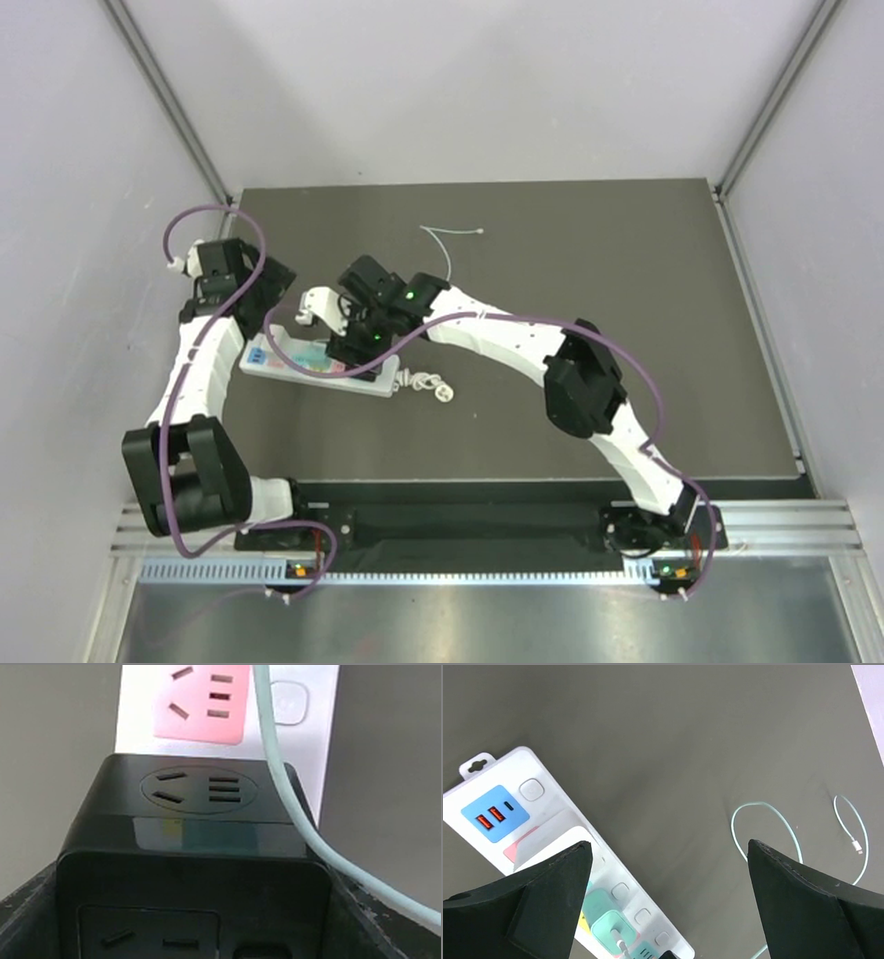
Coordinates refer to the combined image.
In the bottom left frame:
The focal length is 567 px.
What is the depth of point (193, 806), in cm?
13.8
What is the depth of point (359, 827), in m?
0.243
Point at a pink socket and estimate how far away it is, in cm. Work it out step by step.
Position in the image: (206, 694)
Opposite edges: (159, 690), (246, 699)
Apparent span = √((246 − 159)² + (699 − 690)²) = 87 px
Real span ≈ 3.1 cm
Depth = focal length × real span / apparent span = 567 × 3.1 / 87 = 20.2 cm
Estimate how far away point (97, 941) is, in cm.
12.4
